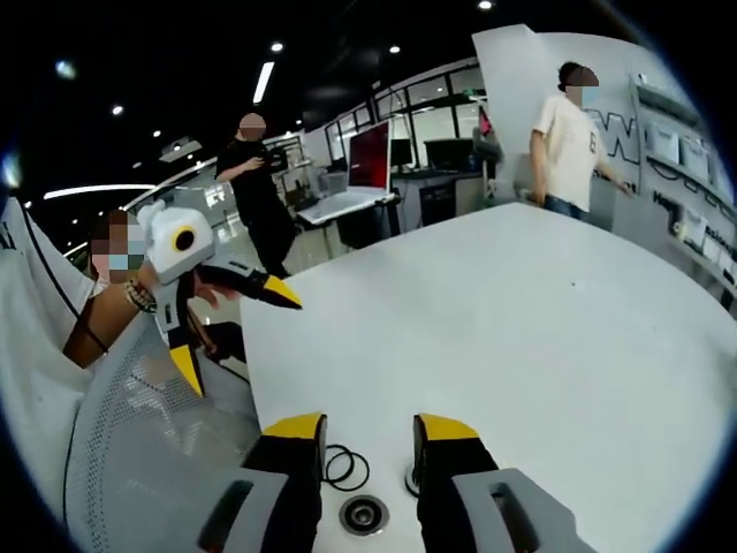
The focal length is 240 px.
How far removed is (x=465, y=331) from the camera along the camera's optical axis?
337mm

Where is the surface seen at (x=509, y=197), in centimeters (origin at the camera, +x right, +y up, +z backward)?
(141.6, 100.7, -204.5)

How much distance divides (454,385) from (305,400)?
182mm

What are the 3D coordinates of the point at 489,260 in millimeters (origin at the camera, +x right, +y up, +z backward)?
(271, 81, -502)

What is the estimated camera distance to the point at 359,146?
0.772 m

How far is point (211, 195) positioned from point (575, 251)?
236.01 inches

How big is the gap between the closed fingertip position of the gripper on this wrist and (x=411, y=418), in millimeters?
139

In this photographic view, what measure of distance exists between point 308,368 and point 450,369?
193 mm

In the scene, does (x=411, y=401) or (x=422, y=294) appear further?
(x=422, y=294)

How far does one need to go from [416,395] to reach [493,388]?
0.306 ft

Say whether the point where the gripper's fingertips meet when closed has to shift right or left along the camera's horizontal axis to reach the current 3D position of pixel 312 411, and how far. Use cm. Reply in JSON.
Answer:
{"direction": "left", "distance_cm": 7.3}

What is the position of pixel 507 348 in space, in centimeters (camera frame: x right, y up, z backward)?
(18.8, -7.1, -29.2)

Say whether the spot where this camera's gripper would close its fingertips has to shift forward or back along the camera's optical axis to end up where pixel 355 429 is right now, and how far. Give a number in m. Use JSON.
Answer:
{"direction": "forward", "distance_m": 0.112}

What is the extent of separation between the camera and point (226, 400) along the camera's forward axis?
260 millimetres

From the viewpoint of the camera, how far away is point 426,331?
352mm

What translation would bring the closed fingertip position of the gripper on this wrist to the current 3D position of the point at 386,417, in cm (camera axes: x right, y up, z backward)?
(1.4, -7.1, -12.0)

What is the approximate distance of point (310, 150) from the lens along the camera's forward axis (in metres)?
4.864

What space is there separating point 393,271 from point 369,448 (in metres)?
0.379

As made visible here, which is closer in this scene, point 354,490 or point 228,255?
point 354,490

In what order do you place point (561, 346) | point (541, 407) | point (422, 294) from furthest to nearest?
1. point (422, 294)
2. point (561, 346)
3. point (541, 407)

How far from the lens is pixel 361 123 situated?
4.040m

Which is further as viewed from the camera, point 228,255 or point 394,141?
point 394,141

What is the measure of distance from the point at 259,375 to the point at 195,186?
19.373 ft

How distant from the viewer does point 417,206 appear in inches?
81.51

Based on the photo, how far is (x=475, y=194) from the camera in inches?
85.96

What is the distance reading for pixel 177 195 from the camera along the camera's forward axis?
3.916 m

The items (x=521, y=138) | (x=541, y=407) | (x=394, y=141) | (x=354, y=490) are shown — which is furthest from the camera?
(x=394, y=141)
